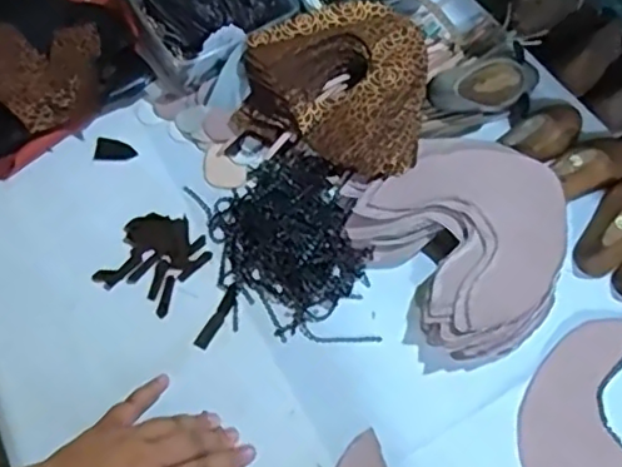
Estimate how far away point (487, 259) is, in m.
0.634
